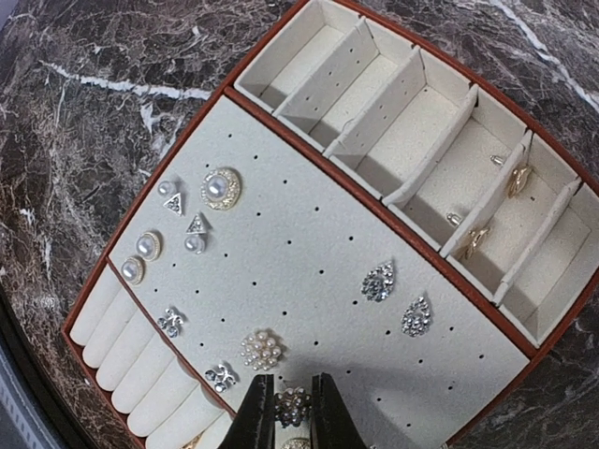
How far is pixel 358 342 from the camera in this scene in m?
0.095

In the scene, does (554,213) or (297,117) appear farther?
(297,117)

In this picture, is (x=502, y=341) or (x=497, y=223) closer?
(x=502, y=341)

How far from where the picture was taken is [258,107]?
4.44 inches

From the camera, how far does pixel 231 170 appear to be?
11.3cm

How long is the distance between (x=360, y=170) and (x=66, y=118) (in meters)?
0.206

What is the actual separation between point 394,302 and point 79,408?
218 millimetres

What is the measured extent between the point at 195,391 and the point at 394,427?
2.98 inches

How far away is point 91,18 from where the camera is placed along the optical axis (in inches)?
7.55

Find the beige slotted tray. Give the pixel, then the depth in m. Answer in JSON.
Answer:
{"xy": [309, 234], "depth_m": 0.103}

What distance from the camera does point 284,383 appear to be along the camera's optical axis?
10.1 centimetres

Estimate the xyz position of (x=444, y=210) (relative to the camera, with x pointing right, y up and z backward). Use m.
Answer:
(0.056, 0.005, -0.108)

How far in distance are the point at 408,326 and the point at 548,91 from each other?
11.7 centimetres

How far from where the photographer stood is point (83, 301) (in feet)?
0.441

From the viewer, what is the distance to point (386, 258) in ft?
0.311

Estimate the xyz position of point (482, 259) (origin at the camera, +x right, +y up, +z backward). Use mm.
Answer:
(70, -13, -102)

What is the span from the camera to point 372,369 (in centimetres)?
9.3
